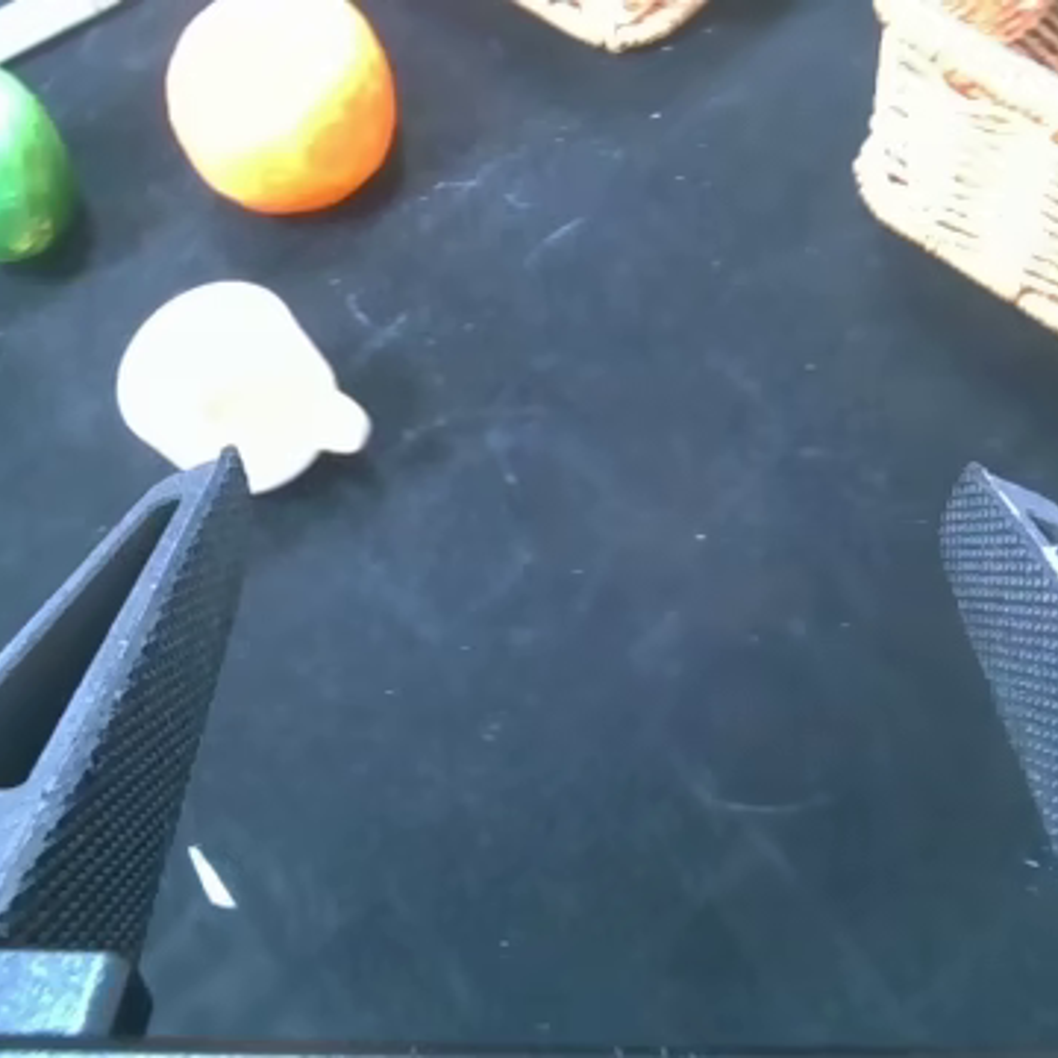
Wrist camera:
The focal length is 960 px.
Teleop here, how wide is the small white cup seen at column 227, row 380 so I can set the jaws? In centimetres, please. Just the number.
5.4

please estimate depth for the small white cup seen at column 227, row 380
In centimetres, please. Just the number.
26.9

